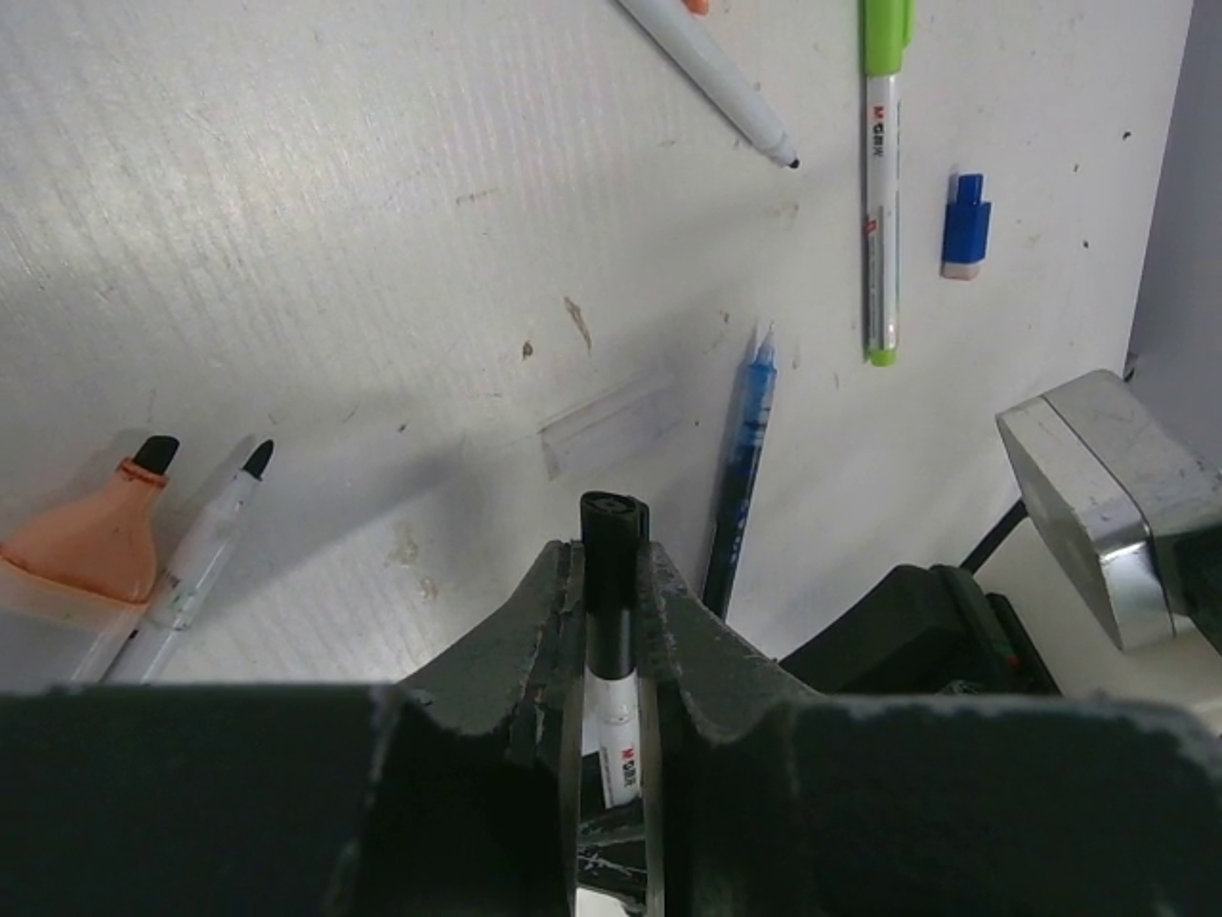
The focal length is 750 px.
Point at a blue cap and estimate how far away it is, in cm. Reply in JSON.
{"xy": [965, 239], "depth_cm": 29.5}
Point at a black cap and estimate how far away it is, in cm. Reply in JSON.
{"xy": [159, 449], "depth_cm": 12.1}
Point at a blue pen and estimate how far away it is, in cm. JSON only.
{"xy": [760, 373], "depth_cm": 23.2}
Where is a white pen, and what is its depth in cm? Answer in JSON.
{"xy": [193, 572], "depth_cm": 13.0}
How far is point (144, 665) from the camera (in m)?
0.127
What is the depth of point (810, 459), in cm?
27.5
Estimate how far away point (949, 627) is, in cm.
16.9
